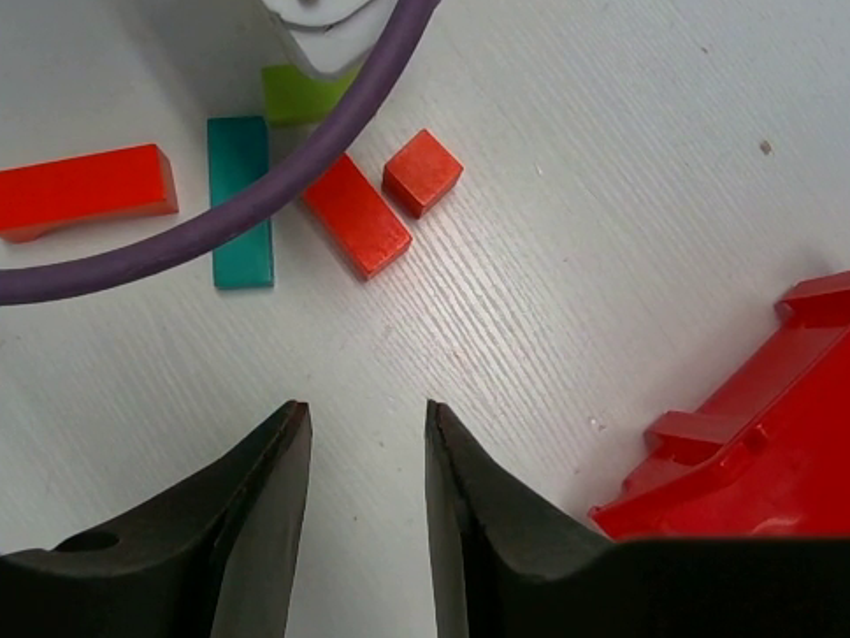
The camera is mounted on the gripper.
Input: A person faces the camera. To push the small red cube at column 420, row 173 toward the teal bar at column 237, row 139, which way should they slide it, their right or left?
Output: Right.
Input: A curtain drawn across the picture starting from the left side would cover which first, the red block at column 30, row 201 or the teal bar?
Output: The red block.
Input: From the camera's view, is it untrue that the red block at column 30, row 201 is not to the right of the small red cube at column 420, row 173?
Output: No.
